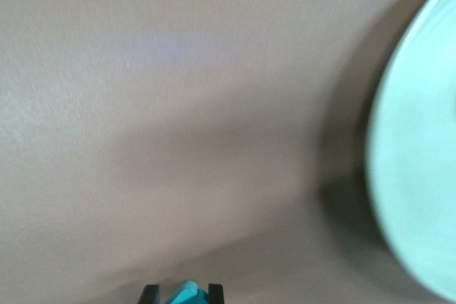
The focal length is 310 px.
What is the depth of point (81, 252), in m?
0.17
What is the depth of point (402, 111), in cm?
16.3
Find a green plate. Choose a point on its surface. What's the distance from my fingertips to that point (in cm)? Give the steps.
Where the fingertips would meet: pixel (184, 303), depth ~ 16.4 cm
Green plate: pixel (416, 175), depth ~ 17.3 cm
Forward = object depth - fingertip depth = 17.3 - 16.4 = 0.9 cm
Right of the fingertips ~ 13.2 cm
Down from the fingertips ~ -6.9 cm
Straight-line distance = sqrt(forward**2 + right**2 + down**2) = sqrt(0.9**2 + 13.2**2 + (-6.9)**2) = 14.9 cm
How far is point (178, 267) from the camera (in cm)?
18.1
